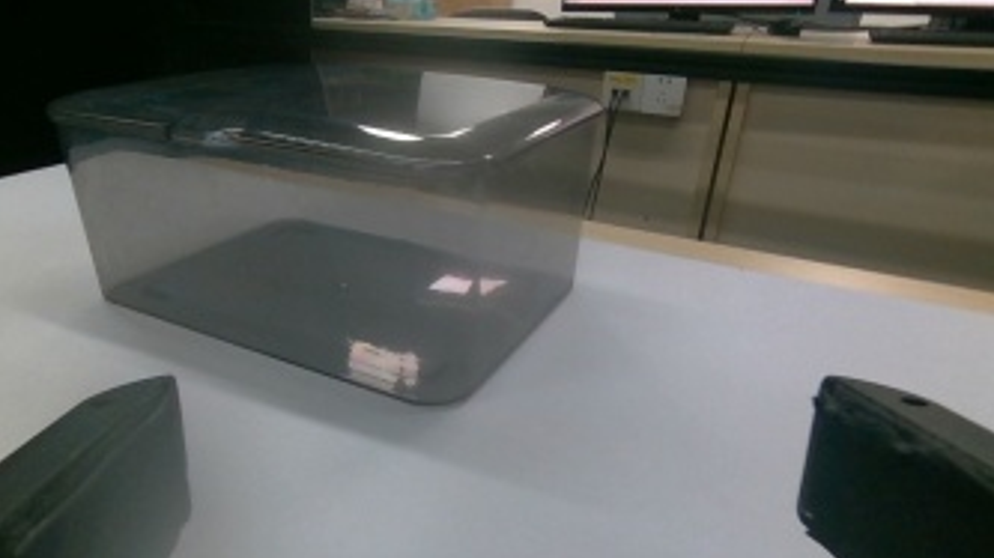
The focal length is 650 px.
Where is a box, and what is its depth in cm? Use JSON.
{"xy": [335, 222], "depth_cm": 24.5}
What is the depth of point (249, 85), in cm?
33.6
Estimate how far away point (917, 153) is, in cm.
123.5
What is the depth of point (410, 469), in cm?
23.4
